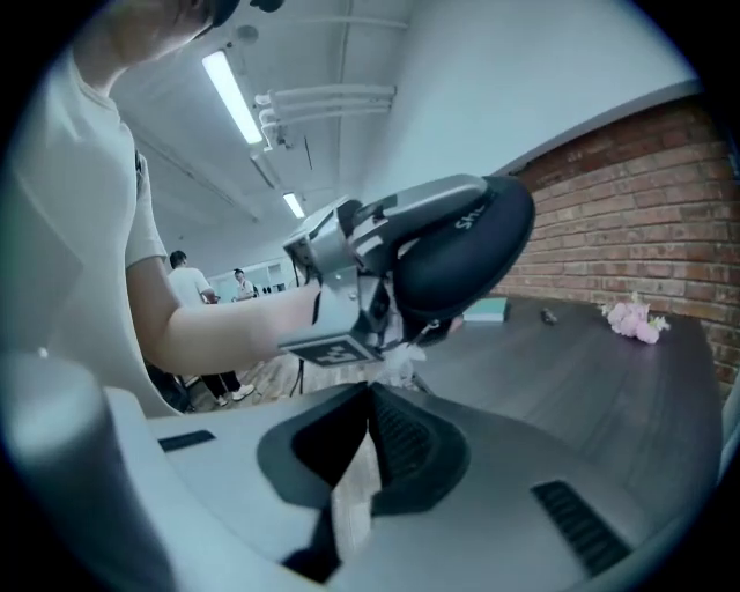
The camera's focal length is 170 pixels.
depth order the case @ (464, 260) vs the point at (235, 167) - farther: The point at (235, 167)
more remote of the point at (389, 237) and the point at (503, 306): The point at (503, 306)
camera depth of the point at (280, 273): 4.33 meters
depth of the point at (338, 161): 2.55 meters
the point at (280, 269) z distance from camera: 4.32 meters
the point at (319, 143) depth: 2.11 meters
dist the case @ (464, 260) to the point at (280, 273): 4.96 meters
